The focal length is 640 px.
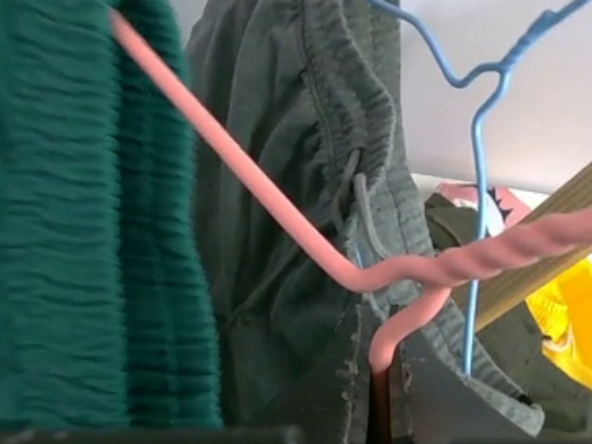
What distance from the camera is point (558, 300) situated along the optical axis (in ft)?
2.424

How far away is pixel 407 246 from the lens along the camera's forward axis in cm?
32.8

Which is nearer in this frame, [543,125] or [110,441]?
[110,441]

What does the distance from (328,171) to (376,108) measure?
43 millimetres

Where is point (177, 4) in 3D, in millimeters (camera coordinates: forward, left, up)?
(601, 105, 198)

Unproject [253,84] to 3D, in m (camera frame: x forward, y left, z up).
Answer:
(0.368, 0.023, 0.078)

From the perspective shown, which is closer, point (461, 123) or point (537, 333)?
point (537, 333)

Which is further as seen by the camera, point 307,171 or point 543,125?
point 543,125

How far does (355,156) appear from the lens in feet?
1.096

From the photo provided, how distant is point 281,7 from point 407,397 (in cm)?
29.2

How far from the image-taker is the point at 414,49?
0.668 m

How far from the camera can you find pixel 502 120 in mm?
797

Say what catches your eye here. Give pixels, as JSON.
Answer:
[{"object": "blue hanger", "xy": [512, 58]}, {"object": "teal shorts", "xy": [23, 220]}, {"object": "pink wire hanger", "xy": [263, 189]}]

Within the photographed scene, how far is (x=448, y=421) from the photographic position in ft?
0.248

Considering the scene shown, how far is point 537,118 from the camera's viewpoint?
799 mm

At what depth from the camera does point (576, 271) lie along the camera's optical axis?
858 millimetres

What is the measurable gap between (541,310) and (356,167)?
47.5cm

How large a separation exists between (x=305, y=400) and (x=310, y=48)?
27.4 centimetres
